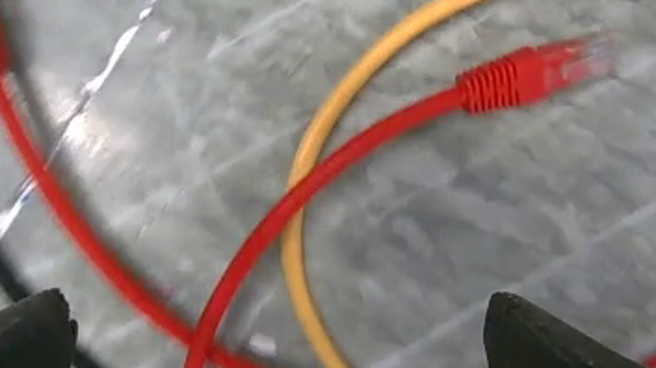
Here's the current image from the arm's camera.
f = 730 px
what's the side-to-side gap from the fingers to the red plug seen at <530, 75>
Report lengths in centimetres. right 6.6 centimetres
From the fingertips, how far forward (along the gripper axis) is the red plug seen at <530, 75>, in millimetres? 75 millimetres
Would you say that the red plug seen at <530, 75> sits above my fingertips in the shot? yes
